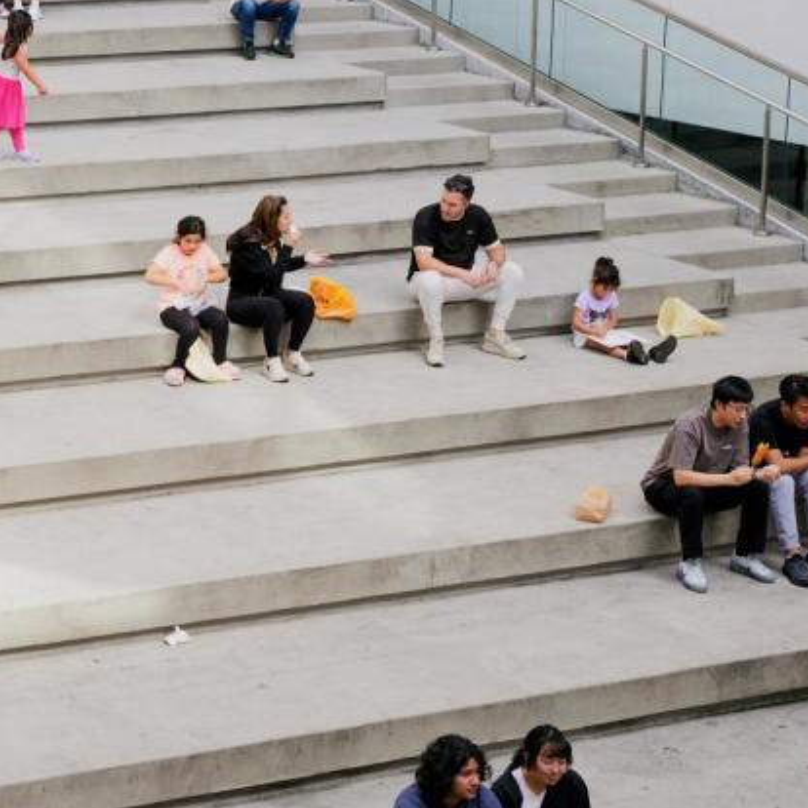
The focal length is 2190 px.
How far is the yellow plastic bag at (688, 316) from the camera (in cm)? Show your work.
Opposite edges: (663, 299), (719, 334)
Physical size ≈ 39.4 cm
Apparent size = √((719 - 663)² + (334 - 299)²) = 66 px
Depth = focal length × physical size / apparent size = 2190 × 39.4 / 66 = 1307.4 cm
